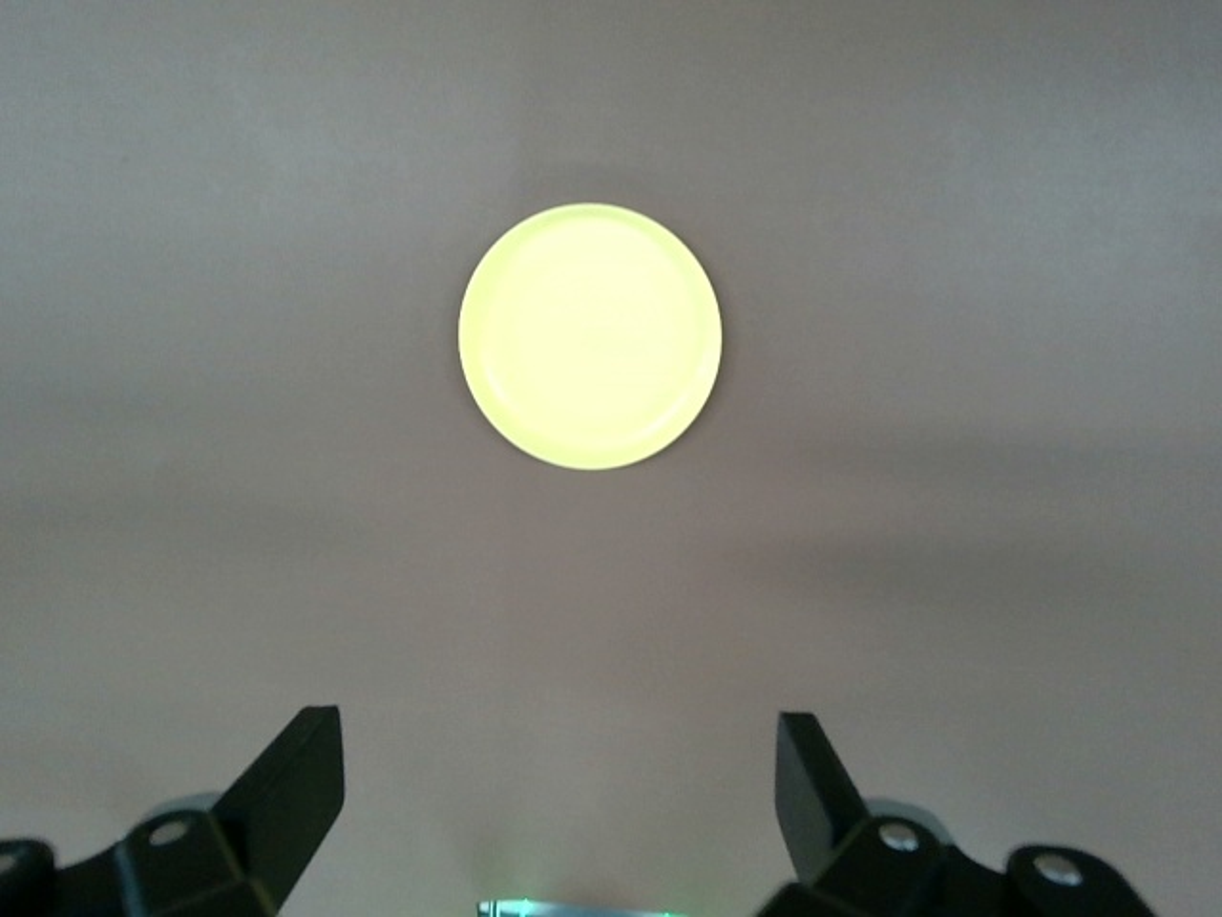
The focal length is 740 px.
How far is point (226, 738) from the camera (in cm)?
64.0
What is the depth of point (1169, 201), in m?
0.50
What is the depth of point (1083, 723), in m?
0.60
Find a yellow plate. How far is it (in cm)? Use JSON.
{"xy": [587, 323], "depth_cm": 53.4}
